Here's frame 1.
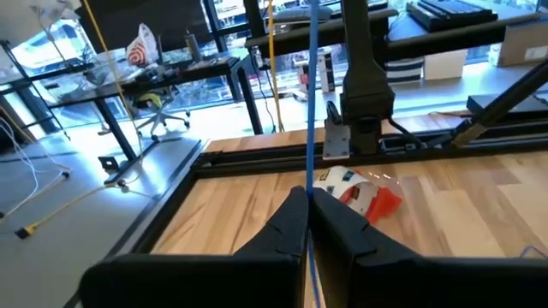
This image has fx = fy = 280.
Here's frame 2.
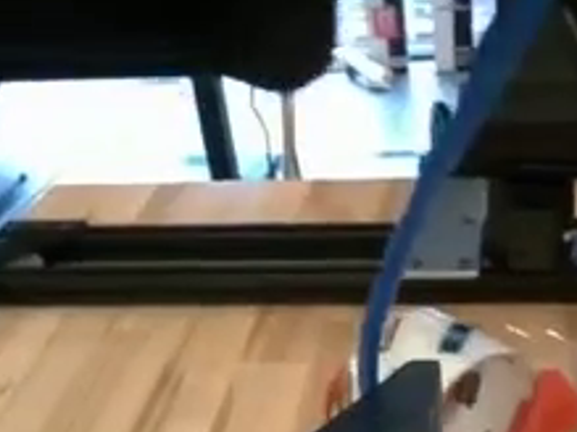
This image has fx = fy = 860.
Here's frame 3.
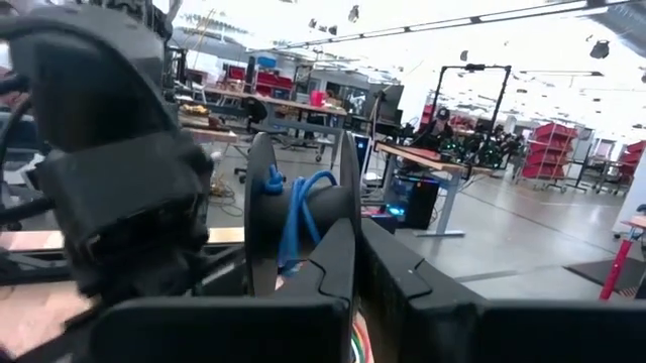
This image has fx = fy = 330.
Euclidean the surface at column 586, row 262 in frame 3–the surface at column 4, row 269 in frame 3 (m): 4.2
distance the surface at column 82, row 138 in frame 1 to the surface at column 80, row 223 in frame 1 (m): 2.2
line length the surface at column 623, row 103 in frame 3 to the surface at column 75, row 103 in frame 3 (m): 6.7
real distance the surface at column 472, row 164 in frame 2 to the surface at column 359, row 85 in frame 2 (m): 2.7
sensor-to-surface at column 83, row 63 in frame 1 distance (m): 2.4
